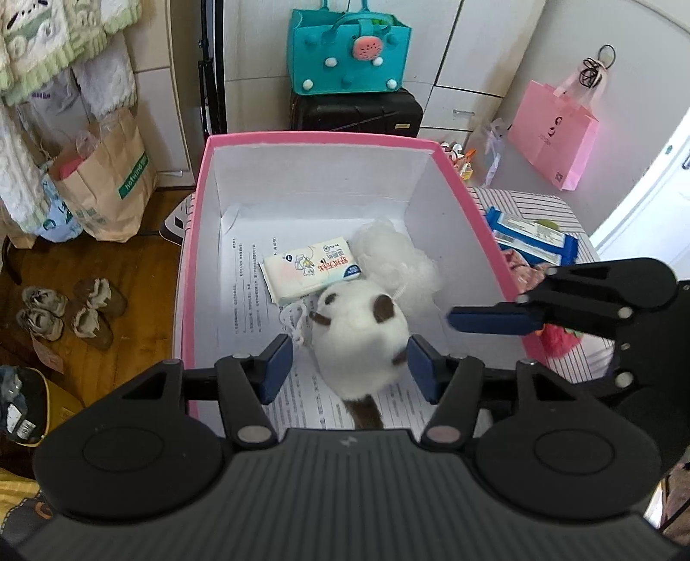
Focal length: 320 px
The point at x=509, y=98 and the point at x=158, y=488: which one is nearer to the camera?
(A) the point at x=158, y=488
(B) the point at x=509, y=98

A

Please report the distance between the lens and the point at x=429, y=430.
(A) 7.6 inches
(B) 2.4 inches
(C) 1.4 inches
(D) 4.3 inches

B

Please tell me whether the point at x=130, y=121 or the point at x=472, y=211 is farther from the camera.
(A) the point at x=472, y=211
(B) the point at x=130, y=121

B

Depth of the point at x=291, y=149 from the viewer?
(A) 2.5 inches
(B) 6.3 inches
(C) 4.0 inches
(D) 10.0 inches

D

